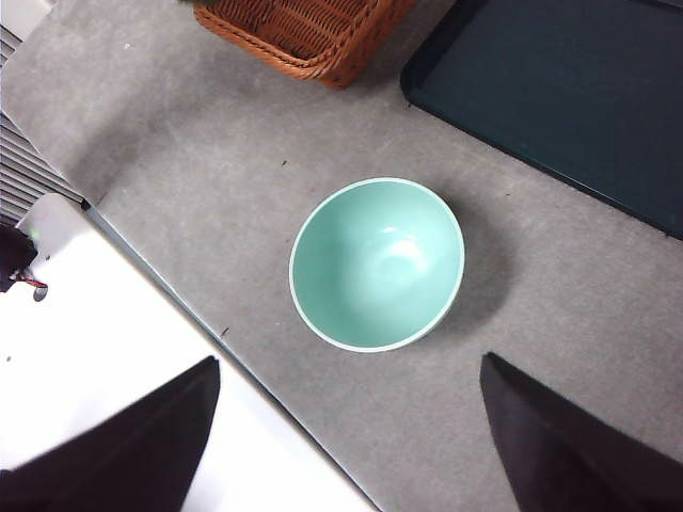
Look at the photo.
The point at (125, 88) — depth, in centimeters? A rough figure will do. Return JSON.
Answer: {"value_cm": 55}
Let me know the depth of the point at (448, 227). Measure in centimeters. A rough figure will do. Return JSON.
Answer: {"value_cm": 32}
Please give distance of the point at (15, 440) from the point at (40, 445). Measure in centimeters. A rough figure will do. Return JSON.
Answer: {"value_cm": 3}
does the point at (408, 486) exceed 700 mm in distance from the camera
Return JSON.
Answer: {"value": false}
